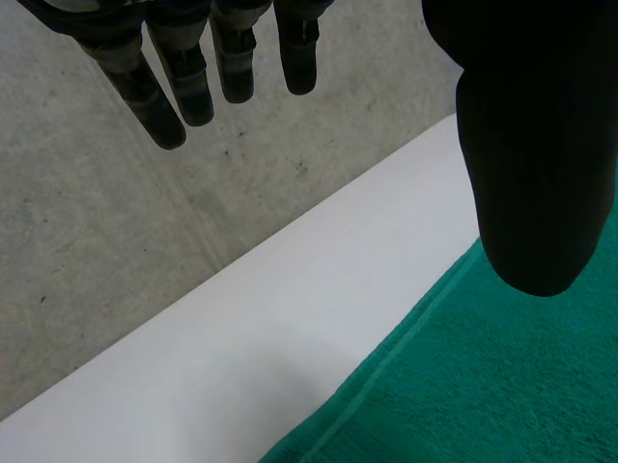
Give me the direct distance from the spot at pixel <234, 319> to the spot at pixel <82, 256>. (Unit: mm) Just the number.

228

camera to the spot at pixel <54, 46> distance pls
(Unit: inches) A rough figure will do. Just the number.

18

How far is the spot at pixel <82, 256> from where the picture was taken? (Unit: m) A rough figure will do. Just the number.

0.49

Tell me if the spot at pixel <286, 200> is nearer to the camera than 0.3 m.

no

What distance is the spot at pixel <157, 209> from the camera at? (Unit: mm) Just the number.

540

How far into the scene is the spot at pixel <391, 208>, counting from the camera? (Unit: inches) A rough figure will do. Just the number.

21

